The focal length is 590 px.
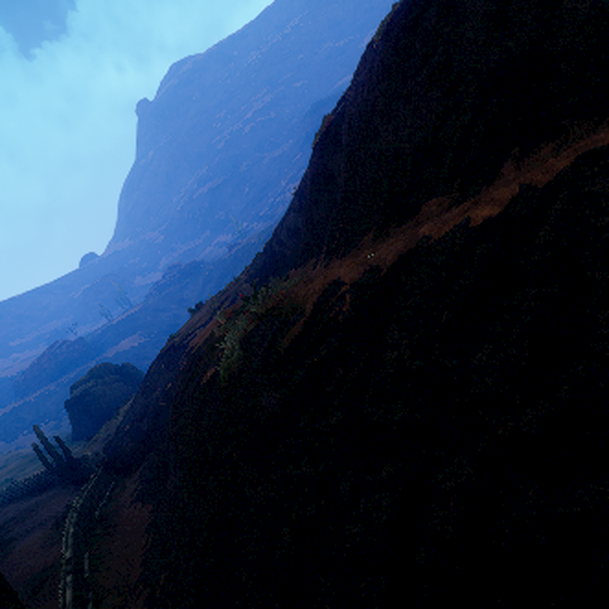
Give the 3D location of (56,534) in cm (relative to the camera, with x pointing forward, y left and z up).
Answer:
(1871, 847, -785)

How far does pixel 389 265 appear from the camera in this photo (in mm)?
5953

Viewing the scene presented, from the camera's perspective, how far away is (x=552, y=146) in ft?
19.5

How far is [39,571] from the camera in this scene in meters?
16.2

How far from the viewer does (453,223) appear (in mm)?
5469

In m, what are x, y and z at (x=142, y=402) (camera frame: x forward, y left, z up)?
(28.20, 7.99, -4.92)

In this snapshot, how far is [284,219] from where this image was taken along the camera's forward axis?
26.3 meters

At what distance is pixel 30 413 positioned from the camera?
75.2 meters

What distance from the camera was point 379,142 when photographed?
890 centimetres

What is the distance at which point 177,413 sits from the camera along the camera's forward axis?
10.1 meters

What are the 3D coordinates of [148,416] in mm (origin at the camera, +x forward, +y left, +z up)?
(26697, 7333, -5350)

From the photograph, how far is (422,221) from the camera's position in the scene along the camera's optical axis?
7.48 metres

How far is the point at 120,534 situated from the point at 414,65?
12.9 m

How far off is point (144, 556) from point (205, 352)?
4.74m
